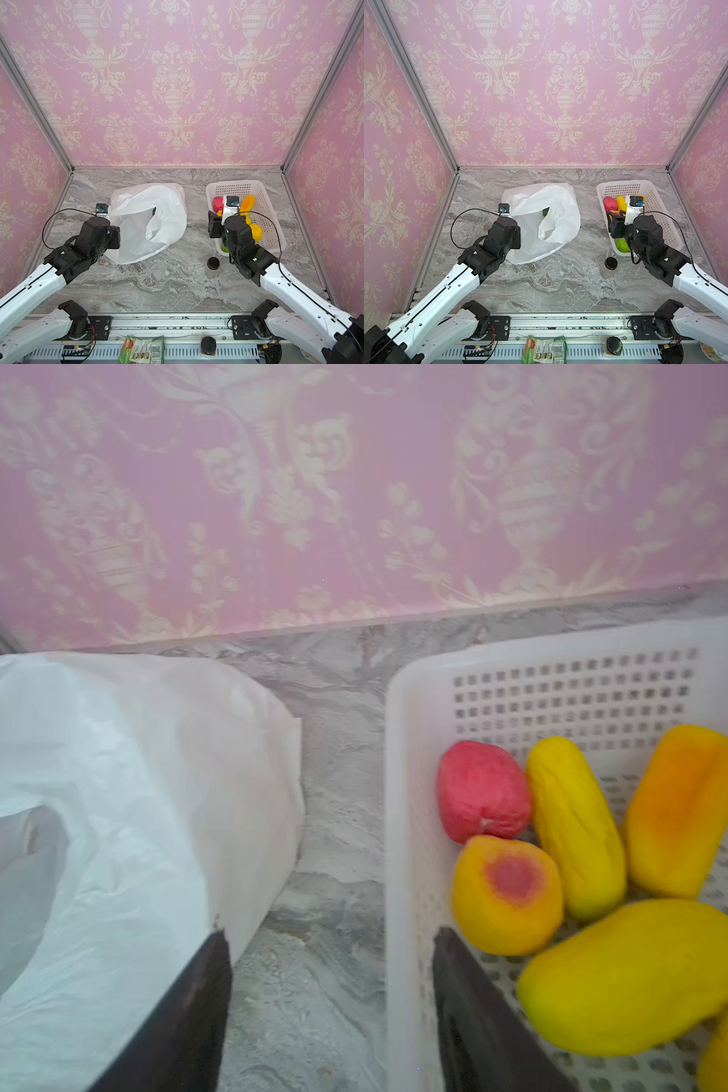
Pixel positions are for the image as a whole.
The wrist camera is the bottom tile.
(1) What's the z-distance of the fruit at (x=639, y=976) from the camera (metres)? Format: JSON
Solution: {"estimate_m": 0.202}
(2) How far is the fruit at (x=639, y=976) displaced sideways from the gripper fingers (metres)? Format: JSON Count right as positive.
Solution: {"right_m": 0.155}
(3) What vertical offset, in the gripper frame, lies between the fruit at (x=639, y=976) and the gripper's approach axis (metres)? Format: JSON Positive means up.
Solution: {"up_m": -0.110}
